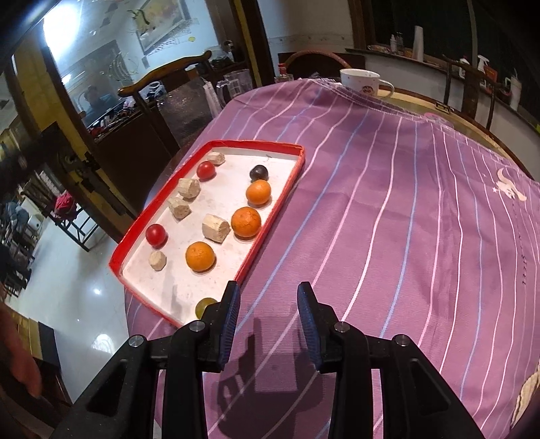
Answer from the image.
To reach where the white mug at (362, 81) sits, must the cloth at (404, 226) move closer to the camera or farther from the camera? farther
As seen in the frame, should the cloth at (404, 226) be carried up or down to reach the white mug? up
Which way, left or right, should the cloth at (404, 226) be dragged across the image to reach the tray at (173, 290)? left
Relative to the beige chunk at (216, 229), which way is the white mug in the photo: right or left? right
